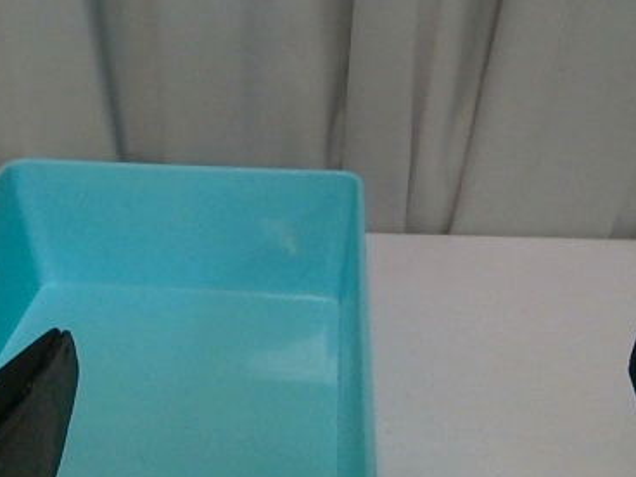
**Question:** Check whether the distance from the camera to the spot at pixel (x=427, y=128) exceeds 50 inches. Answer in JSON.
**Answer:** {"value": false}

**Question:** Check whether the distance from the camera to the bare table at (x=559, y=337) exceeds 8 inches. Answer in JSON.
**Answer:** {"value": true}

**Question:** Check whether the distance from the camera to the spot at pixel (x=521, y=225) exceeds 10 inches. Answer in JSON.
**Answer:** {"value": true}

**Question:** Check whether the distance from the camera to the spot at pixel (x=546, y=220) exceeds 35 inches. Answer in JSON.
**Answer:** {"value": false}

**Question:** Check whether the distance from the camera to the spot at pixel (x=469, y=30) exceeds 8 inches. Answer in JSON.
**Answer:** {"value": true}

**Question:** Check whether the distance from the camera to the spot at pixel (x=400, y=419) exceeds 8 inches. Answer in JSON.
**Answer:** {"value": true}

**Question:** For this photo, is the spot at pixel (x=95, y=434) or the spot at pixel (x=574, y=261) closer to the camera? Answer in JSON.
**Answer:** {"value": "spot at pixel (x=95, y=434)"}

